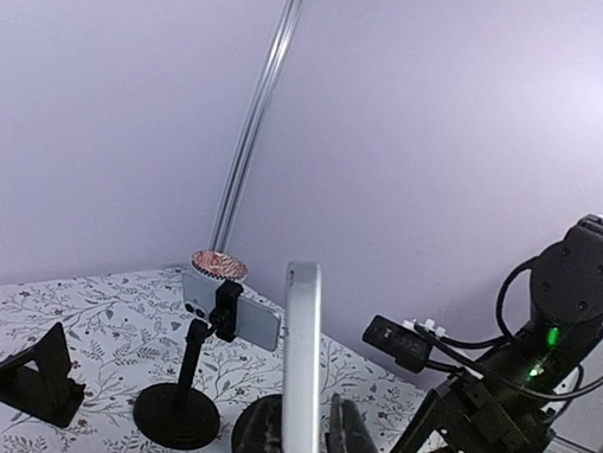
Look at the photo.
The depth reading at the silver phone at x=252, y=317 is 0.490m.
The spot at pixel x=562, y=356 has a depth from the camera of 0.234m.
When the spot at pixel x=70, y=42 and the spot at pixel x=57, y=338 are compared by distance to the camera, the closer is the spot at pixel x=57, y=338.
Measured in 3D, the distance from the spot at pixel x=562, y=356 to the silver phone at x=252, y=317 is 0.353m.
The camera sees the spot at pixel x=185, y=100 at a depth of 0.779m.
